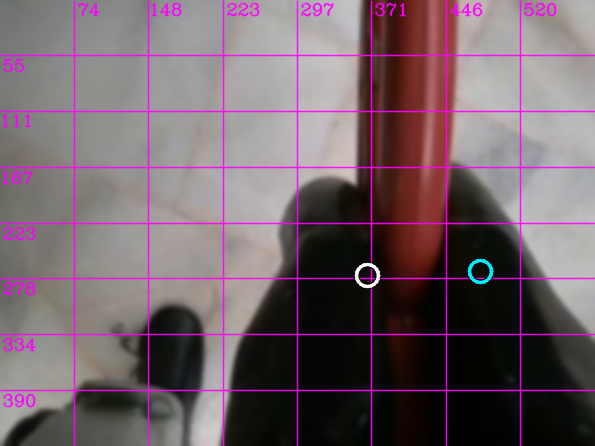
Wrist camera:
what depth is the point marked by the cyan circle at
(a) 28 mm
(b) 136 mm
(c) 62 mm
(c)
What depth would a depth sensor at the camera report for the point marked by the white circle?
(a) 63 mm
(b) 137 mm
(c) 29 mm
(a)
